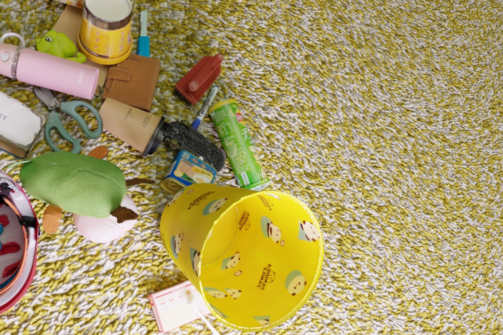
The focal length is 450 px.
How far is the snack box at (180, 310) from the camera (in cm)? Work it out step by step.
Edges: (154, 314), (201, 296)
True size parallel to the image plane ~ 10.2 cm
Apparent size = sqrt((201 - 154)**2 + (314 - 296)**2) = 50 px
Depth = focal length * true size / apparent size = 450 * 10.2 / 50 = 91.8 cm
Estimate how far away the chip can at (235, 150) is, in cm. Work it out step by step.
Edges: (220, 101), (257, 190)
True size parallel to the image plane ~ 22.3 cm
Apparent size = sqrt((257 - 220)**2 + (190 - 101)**2) = 96 px
Depth = focal length * true size / apparent size = 450 * 22.3 / 96 = 104.5 cm
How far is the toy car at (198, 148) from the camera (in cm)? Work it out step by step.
Edges: (165, 130), (226, 159)
True size parallel to the image plane ~ 15.0 cm
Apparent size = sqrt((226 - 165)**2 + (159 - 130)**2) = 68 px
Depth = focal length * true size / apparent size = 450 * 15.0 / 68 = 99.3 cm
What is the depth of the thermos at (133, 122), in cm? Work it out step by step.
Edges: (99, 110), (152, 136)
True size parallel to the image plane ~ 12.3 cm
Apparent size = sqrt((152 - 99)**2 + (136 - 110)**2) = 59 px
Depth = focal length * true size / apparent size = 450 * 12.3 / 59 = 93.8 cm
